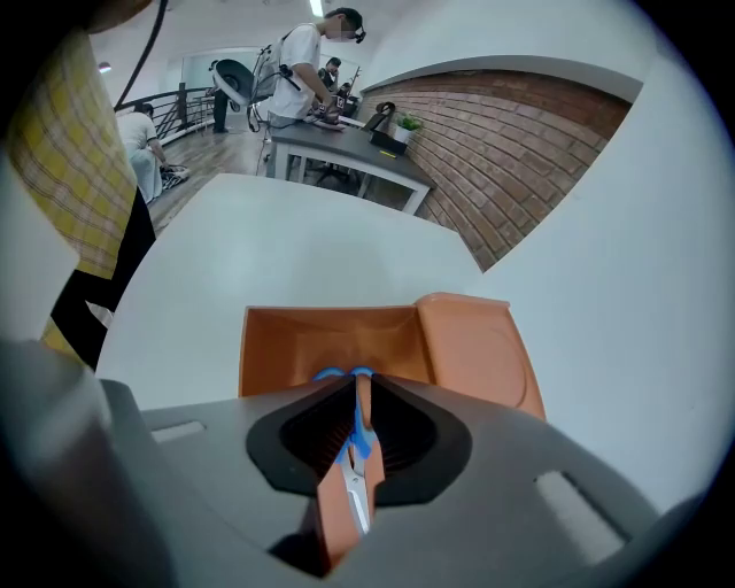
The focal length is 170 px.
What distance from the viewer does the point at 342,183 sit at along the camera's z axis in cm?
195.4

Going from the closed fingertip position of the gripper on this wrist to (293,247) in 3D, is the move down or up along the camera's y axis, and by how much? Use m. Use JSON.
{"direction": "up", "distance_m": 0.108}

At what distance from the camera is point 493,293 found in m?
0.34

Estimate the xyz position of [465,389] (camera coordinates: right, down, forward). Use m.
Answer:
(0.072, 0.072, 0.103)

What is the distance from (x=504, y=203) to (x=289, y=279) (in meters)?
0.70

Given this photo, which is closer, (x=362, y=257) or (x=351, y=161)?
(x=362, y=257)

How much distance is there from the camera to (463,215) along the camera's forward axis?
0.65 m

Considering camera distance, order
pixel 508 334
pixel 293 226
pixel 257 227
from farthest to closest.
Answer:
1. pixel 293 226
2. pixel 257 227
3. pixel 508 334

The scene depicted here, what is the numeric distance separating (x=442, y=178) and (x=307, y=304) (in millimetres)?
942

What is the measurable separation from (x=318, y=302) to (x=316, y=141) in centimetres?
75.3

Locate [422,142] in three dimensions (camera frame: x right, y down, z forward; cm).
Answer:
(37.3, -96.0, 90.1)

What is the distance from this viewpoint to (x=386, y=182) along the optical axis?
1.32 m

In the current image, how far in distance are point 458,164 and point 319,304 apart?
0.91 m

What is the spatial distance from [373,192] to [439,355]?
177.3 centimetres

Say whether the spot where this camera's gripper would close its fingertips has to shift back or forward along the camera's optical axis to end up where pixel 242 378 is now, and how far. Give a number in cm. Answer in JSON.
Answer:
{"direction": "back", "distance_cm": 2.5}

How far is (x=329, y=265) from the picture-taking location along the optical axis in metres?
0.22

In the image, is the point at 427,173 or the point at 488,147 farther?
the point at 427,173

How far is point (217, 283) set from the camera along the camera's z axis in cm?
15.2

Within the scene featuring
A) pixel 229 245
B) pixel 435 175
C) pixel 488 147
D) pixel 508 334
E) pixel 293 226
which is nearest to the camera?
pixel 508 334

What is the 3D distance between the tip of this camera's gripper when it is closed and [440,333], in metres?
0.07

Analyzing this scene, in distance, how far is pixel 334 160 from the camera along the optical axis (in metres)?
0.64

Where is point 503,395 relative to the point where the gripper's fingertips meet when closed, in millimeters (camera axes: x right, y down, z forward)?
(127, 39, 6)

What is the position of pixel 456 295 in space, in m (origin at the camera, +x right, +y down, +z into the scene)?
(0.079, 0.005, 0.139)

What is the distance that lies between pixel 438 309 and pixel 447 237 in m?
0.34

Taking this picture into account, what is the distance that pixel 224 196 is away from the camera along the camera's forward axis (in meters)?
0.22

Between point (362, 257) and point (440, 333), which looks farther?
point (362, 257)

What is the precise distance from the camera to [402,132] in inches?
34.93
